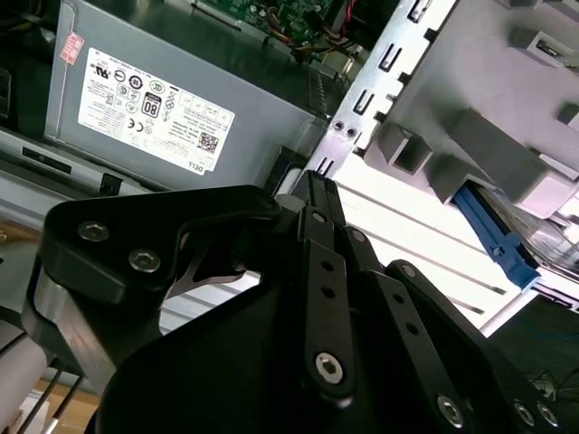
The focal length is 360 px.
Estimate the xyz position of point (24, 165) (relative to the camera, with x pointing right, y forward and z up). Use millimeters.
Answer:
(-149, 200, 28)

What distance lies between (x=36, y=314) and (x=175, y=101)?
0.13 meters

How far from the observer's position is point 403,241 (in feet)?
1.37

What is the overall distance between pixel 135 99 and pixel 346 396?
0.590ft

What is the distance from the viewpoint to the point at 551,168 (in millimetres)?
215

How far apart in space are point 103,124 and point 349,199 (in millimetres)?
261

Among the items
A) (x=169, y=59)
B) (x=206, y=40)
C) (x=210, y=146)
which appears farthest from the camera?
(x=206, y=40)

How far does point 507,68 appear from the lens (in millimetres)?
309

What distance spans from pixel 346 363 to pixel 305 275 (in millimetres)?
25

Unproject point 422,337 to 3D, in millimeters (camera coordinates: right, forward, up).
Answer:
(31, 82, -28)

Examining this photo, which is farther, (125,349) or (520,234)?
(520,234)

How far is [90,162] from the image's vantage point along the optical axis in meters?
0.20

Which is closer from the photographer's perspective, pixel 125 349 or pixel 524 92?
pixel 125 349

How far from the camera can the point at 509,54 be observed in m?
0.30

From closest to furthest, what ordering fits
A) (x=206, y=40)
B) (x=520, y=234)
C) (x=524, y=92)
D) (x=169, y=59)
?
1. (x=169, y=59)
2. (x=206, y=40)
3. (x=520, y=234)
4. (x=524, y=92)

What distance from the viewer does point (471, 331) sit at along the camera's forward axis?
0.326ft

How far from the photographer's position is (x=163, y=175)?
8.22 inches

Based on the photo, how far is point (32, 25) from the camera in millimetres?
300

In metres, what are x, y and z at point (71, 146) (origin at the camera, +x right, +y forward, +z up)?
(-0.123, 0.200, 0.039)

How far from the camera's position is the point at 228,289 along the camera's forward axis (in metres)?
0.46

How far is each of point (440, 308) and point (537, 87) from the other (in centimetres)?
30.9

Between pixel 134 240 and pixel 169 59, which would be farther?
pixel 169 59

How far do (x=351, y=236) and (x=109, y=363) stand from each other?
0.273ft
